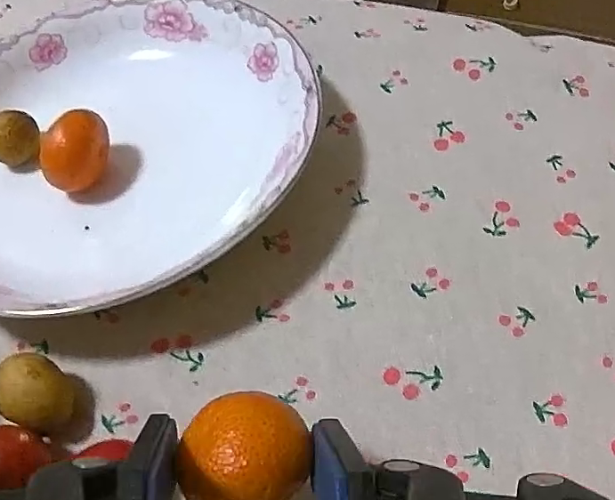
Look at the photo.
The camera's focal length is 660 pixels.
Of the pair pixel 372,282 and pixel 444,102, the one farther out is pixel 444,102.
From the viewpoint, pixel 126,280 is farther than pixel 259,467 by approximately 0.113 metres.
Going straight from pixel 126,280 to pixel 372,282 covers 0.091 metres.
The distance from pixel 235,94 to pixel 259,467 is 0.202 metres.
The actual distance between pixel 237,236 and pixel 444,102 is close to 0.131 metres.
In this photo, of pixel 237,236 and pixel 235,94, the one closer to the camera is pixel 237,236.
